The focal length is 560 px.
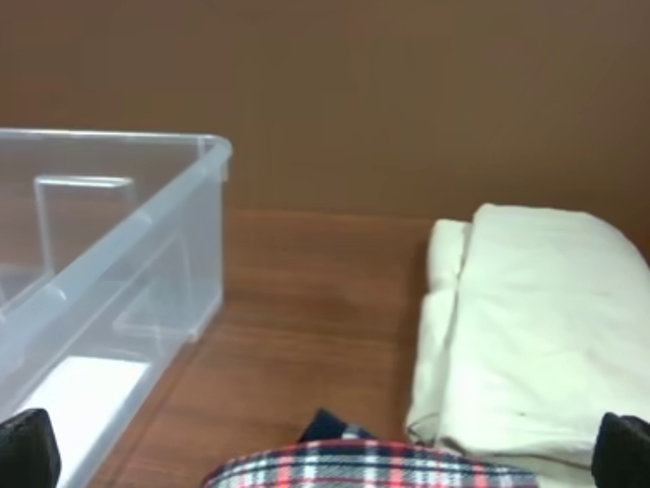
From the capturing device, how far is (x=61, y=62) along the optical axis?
0.615 m

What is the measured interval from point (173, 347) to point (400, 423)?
0.560 feet

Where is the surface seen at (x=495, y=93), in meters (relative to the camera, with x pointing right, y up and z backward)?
(0.168, 0.147, -0.542)

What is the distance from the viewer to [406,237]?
57.8cm

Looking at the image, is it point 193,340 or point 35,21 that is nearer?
point 193,340

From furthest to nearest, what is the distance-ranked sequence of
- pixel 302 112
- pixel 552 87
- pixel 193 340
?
pixel 302 112 > pixel 552 87 > pixel 193 340

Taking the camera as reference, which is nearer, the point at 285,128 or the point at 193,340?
the point at 193,340

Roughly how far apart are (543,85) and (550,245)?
0.168m

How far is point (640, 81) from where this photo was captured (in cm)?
51.2

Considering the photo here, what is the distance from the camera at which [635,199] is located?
0.565 m

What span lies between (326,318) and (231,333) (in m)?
0.076

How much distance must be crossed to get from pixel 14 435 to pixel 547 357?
0.317 metres

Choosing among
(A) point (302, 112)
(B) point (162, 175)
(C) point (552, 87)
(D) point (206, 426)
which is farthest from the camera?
(A) point (302, 112)

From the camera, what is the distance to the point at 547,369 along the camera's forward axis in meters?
0.329

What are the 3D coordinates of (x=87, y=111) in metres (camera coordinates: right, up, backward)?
(-0.270, 0.151, -0.637)

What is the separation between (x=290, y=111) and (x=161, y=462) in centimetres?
38.0

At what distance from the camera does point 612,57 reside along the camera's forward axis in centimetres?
50.7

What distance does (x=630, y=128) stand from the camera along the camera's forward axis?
53.4 cm

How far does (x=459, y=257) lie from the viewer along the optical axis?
46.5 centimetres

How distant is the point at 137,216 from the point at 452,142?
36.3 centimetres

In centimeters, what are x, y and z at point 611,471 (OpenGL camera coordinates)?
(4.7, -3.8, -9.1)

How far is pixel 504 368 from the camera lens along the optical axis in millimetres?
328

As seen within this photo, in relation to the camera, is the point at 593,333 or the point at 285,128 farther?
the point at 285,128
